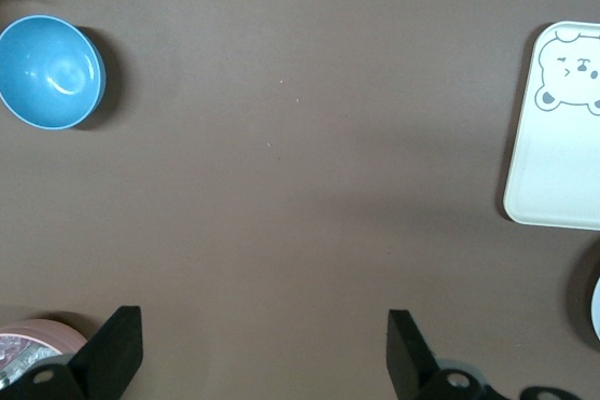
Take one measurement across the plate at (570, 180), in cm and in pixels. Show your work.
Actual size ≈ 27.2 cm
Opposite edges: (567, 227), (582, 22)
Size in pixels = √((582 - 567)² + (227 - 22)²) = 206 px
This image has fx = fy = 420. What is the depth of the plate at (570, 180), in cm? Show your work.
Distance = focal length × actual size / size in pixels = 420 × 27.2 / 206 = 55.5 cm
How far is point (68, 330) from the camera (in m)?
0.60
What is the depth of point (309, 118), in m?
0.56
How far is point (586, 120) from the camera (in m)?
0.55
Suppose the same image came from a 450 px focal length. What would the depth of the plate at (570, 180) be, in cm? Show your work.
Distance = focal length × actual size / size in pixels = 450 × 27.2 / 206 = 59.4 cm
